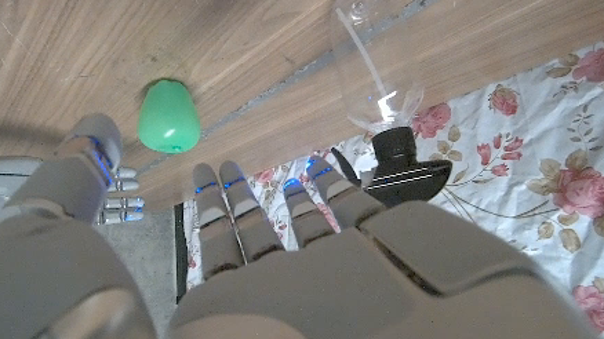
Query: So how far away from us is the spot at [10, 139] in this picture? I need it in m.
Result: 0.388 m
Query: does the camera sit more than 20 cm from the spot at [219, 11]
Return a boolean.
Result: True
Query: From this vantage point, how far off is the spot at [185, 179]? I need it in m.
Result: 0.691 m
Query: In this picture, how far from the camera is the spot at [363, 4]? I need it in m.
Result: 0.287 m
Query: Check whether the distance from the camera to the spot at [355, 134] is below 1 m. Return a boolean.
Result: True
